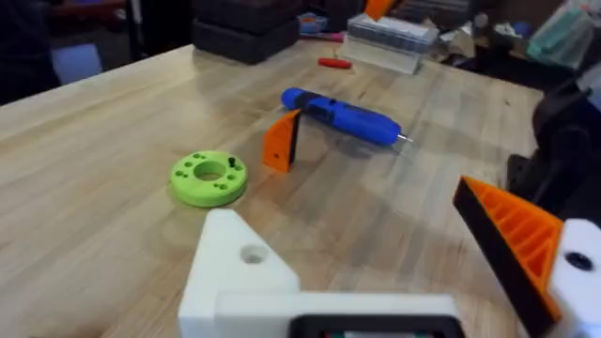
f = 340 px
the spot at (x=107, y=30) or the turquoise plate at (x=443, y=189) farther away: Turquoise plate not visible
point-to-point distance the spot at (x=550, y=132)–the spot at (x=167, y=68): 63.9 cm
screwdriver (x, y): (x=343, y=115)
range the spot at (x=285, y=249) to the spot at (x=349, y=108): 27.4 cm
